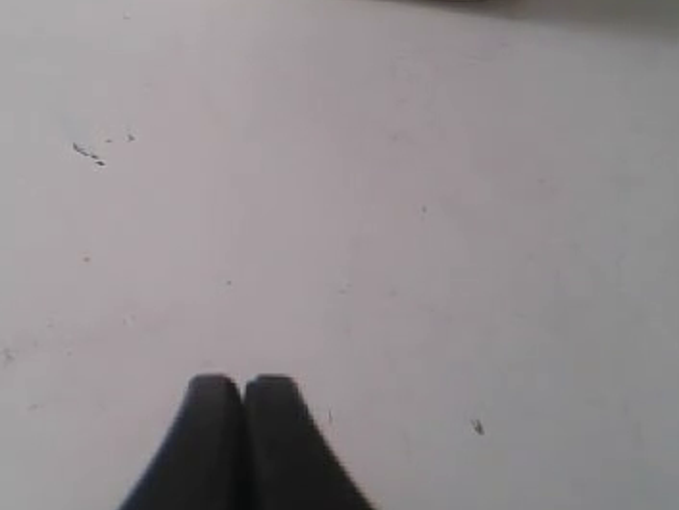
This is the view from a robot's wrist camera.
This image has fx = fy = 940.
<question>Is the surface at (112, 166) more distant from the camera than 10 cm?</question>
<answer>Yep.</answer>
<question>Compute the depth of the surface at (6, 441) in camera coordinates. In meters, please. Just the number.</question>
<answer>0.231</answer>
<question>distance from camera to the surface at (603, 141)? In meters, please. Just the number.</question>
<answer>0.362</answer>
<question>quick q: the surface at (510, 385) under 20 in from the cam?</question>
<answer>Yep.</answer>
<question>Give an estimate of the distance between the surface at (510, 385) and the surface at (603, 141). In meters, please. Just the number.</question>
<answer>0.126</answer>
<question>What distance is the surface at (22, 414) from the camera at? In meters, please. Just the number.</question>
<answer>0.237</answer>
